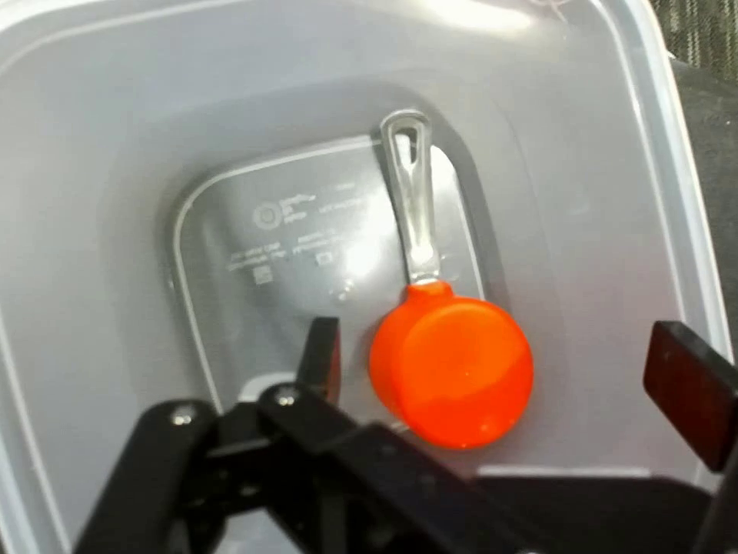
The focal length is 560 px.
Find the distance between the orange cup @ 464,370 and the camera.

~19.4 centimeters

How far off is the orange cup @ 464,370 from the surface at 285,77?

~12.6 centimeters

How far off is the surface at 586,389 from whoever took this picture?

~21.9 centimeters

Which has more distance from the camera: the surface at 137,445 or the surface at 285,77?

The surface at 285,77

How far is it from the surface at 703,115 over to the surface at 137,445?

~25.4 centimeters

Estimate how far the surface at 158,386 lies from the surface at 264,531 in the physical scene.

~6.7 centimeters

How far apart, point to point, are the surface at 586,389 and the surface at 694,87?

~14.0 centimeters

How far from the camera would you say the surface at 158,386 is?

~21.0 centimeters

